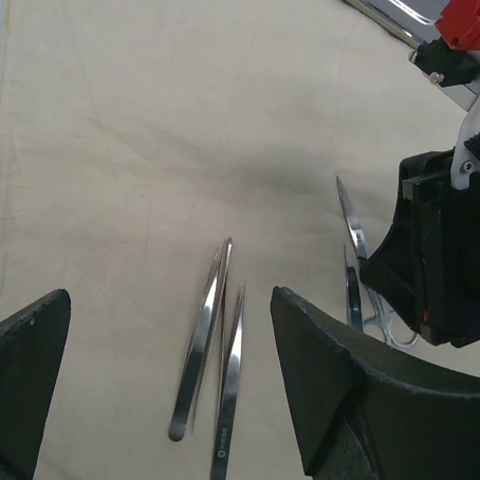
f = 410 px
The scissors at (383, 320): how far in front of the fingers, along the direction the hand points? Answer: Roughly 6.9 centimetres.
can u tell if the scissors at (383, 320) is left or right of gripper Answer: Right.
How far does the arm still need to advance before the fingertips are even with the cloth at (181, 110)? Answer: Roughly 19.0 centimetres.
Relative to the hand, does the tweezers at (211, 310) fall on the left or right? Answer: Right.
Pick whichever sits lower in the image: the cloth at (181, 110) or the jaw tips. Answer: The jaw tips.
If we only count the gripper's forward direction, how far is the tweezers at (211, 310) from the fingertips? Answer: Roughly 6.5 centimetres.
